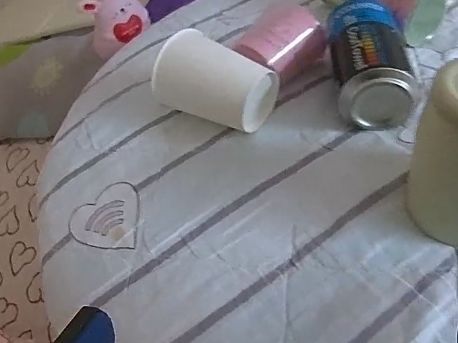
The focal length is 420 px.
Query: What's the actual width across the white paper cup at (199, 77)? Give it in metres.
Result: 0.059 metres.
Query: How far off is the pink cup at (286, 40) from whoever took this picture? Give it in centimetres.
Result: 33.4 centimetres.
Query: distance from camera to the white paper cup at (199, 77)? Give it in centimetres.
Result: 30.8 centimetres.
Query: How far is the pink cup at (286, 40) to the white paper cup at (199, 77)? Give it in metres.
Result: 0.081 metres.
